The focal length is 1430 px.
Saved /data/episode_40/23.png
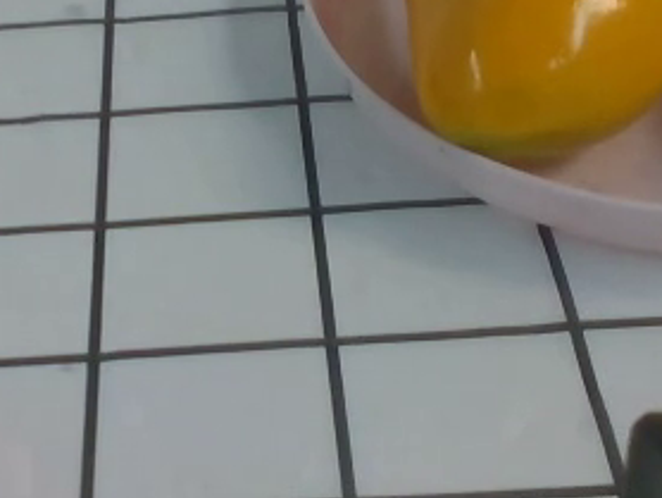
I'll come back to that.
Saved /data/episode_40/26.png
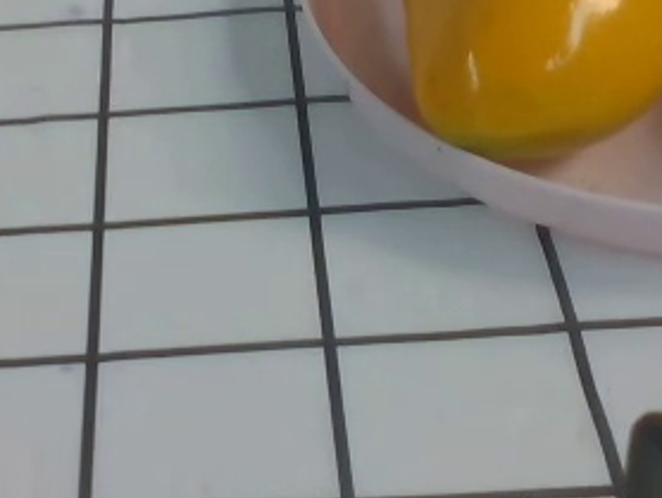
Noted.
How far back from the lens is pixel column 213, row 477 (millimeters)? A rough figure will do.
Approx. 270 millimeters
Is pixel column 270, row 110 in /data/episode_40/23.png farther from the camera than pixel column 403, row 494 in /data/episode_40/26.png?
Yes
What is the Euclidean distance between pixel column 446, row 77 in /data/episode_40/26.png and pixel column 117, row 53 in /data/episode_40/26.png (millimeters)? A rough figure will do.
Approx. 102 millimeters
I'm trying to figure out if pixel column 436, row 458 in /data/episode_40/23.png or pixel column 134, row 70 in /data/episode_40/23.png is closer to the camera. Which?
Pixel column 436, row 458 in /data/episode_40/23.png
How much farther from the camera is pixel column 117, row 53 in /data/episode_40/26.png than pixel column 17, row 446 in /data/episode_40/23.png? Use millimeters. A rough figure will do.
91 millimeters
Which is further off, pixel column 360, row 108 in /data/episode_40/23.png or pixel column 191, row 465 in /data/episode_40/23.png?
Pixel column 360, row 108 in /data/episode_40/23.png
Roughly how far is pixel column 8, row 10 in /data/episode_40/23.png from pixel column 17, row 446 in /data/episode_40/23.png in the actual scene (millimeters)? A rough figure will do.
Approx. 150 millimeters
